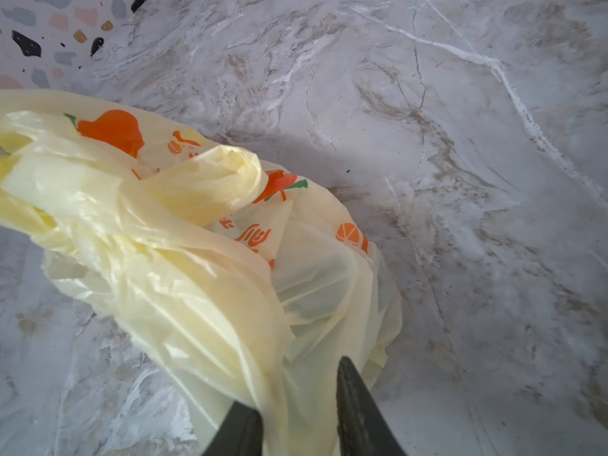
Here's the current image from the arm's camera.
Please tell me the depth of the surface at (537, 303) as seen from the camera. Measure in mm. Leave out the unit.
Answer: 183
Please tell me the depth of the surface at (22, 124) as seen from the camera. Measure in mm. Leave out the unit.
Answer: 114
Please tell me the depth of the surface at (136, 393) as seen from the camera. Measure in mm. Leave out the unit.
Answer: 232
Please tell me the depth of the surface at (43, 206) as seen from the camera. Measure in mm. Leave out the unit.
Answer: 103
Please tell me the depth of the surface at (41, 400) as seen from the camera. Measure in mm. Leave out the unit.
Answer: 253
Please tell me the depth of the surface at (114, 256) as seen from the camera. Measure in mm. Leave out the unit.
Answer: 96
